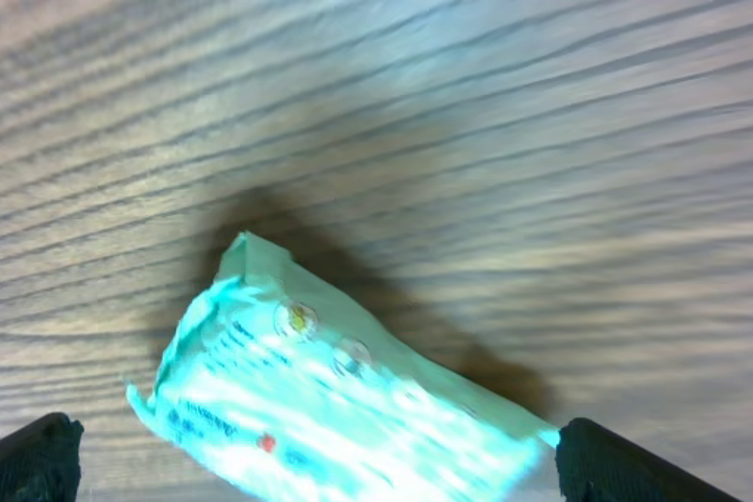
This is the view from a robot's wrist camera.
How far the fingers are from the teal packet? Use a full sentence.
The straight-line distance between the gripper tips and the teal packet is 1.8 inches.

